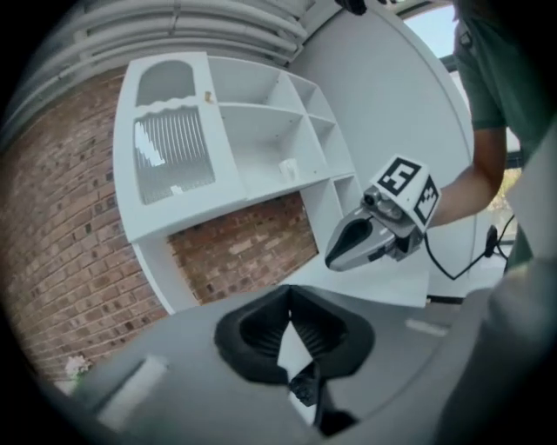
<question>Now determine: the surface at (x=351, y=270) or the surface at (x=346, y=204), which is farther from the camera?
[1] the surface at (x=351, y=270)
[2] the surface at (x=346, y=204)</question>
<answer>[2] the surface at (x=346, y=204)</answer>
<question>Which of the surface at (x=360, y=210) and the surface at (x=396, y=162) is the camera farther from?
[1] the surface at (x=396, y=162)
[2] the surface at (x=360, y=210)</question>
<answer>[2] the surface at (x=360, y=210)</answer>
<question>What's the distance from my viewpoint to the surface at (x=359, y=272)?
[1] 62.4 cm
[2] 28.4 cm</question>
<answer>[1] 62.4 cm</answer>
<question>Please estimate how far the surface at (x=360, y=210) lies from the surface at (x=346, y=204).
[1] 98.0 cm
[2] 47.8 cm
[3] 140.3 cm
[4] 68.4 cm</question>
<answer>[4] 68.4 cm</answer>
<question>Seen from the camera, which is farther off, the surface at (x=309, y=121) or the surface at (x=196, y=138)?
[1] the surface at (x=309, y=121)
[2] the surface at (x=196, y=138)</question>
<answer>[1] the surface at (x=309, y=121)</answer>
